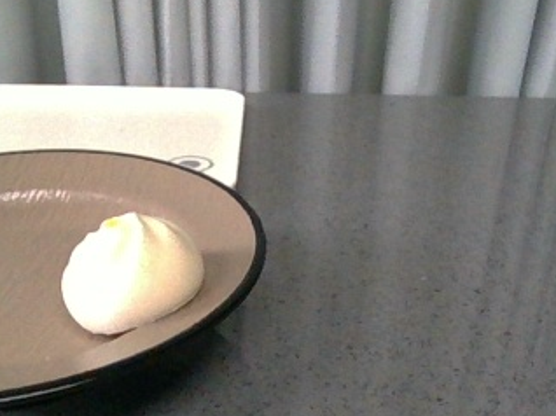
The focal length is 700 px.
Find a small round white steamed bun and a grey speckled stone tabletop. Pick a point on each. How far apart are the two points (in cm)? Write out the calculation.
Small round white steamed bun: pixel (132, 271), depth ≈ 25.8 cm
Grey speckled stone tabletop: pixel (458, 374), depth ≈ 30.6 cm
Offset across the image ≈ 14.1 cm
Depth offset = 30.6 − 25.8 = 4.8 cm
Distance = √(offset across the image² + depth offset²) = √(14.1² + 4.8²) = 14.9 cm
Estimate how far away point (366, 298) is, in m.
0.362
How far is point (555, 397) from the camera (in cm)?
29.4
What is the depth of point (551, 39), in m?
0.706
